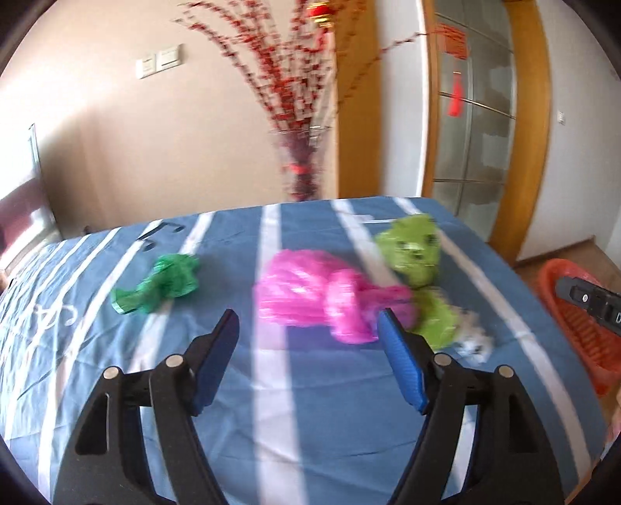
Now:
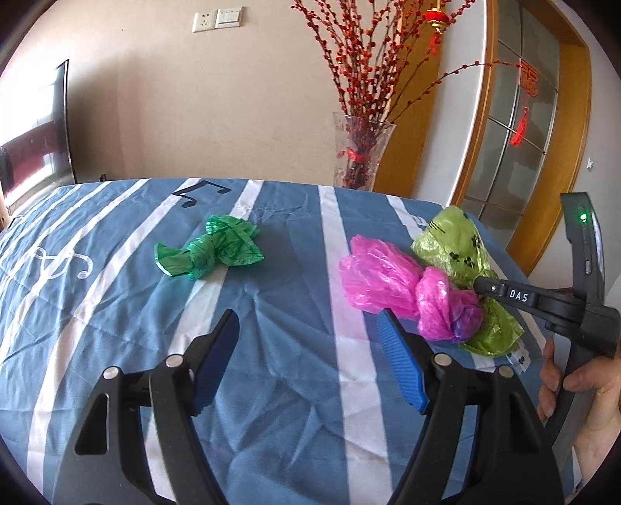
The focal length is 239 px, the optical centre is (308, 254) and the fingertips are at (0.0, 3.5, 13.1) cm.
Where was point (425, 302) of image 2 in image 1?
[329, 307]
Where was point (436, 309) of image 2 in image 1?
[343, 312]
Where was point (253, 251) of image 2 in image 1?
[190, 282]
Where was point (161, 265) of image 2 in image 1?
[118, 305]
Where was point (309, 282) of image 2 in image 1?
[237, 302]
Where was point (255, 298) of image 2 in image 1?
[191, 323]
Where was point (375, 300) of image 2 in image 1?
[284, 312]
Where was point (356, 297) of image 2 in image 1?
[264, 312]
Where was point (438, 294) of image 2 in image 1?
[341, 298]
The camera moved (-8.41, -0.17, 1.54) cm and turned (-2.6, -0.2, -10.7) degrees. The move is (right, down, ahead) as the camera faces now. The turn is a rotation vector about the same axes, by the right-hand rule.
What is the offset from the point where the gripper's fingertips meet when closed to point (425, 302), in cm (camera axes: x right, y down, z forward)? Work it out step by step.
In image 1: (329, 307)
Lens distortion: too large to triangulate
Depth: about 17.7 cm
Right of the camera: about 9.6 cm
Down from the camera: about 3.9 cm
Offset = (right, down, depth) - fingertips = (9.6, 3.9, 17.7) - (0.0, 3.5, 13.1) = (9.6, 0.4, 4.6) cm
If I closed now, would that point be between the fingertips? no
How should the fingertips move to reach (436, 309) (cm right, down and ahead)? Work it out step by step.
In image 1: (343, 312)
Lens distortion: too large to triangulate
Depth: about 17.2 cm
Right of the camera: about 10.4 cm
Down from the camera: about 4.5 cm
Offset = (right, down, depth) - fingertips = (10.4, 4.5, 17.2) - (0.0, 3.5, 13.1) = (10.4, 1.0, 4.1) cm
If I closed now, would that point be between the fingertips? no
